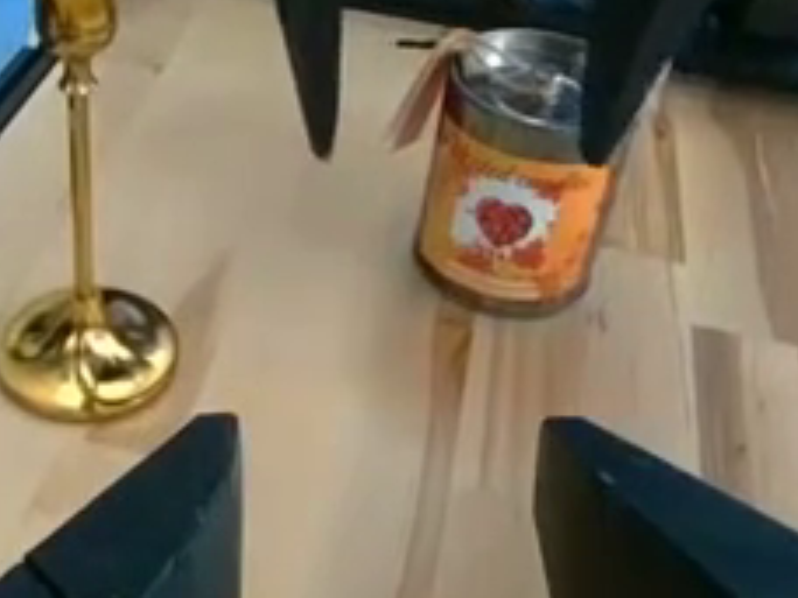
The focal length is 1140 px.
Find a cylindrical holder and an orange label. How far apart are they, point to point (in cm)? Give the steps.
Cylindrical holder: at (89, 344), depth ≈ 40.8 cm
Orange label: at (509, 222), depth ≈ 43.2 cm
Gap across the image ≈ 16.2 cm
Depth gap = 43.2 - 40.8 = 2.4 cm
Straight-line distance = √(gap across the image² + depth gap²) = √(16.2² + 2.4²) = 16.4 cm
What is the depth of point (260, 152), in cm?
53.7
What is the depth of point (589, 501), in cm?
8.9
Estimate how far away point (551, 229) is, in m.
0.431
